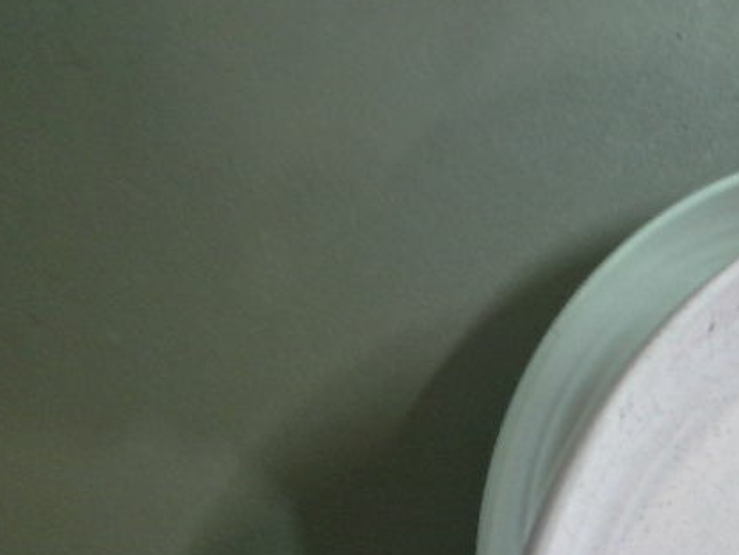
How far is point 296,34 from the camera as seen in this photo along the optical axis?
0.224 metres

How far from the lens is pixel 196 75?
218 millimetres

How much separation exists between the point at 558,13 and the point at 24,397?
177 mm

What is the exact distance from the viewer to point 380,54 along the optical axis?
22.9 cm

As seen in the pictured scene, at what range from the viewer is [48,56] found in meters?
0.213

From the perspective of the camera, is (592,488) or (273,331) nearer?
(592,488)

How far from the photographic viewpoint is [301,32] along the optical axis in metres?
0.224

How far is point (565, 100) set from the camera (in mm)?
238

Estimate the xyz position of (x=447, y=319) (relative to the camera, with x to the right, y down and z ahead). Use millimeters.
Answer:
(21, 11, 225)

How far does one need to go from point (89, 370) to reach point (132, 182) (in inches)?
1.89

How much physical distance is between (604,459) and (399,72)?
0.388 ft

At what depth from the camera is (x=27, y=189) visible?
21.0 centimetres

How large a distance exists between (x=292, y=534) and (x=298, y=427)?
0.028 metres

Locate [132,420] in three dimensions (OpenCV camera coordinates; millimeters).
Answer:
(-59, 36, 210)

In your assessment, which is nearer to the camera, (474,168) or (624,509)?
(624,509)

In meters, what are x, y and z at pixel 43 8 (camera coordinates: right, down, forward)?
(-0.079, -0.066, 0.214)

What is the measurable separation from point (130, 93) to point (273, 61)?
0.120 feet

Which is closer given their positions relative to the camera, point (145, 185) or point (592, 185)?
point (145, 185)

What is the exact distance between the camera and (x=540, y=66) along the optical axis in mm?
237

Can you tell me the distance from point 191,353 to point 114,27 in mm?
84

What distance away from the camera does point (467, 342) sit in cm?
22.5

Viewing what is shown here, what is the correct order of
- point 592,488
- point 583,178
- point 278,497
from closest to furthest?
point 592,488 → point 278,497 → point 583,178

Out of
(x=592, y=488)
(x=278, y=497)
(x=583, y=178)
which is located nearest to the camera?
(x=592, y=488)
